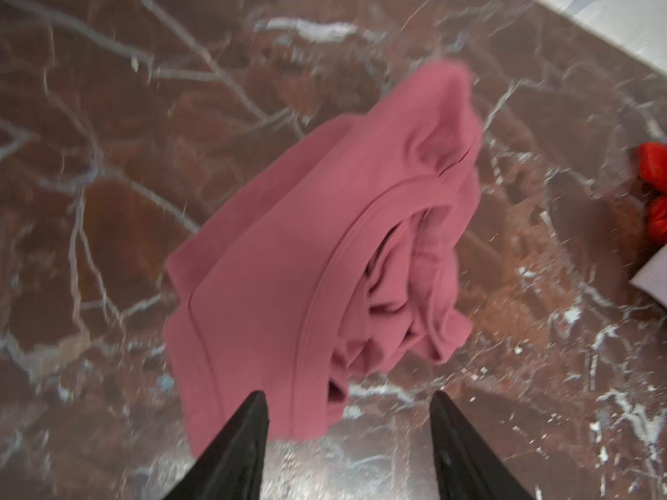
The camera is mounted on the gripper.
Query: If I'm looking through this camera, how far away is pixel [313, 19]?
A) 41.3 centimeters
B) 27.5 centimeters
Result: B
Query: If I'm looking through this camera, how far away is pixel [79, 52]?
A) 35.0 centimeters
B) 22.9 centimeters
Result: B
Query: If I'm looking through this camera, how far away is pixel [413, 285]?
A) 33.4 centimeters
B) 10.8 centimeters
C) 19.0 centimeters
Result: C
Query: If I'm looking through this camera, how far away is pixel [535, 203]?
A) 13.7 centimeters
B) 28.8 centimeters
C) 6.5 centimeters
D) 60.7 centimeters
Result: B
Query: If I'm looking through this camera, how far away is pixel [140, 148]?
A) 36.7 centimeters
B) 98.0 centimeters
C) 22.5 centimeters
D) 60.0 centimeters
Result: C
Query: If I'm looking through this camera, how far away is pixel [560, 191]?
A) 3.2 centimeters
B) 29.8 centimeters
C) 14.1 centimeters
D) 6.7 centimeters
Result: B
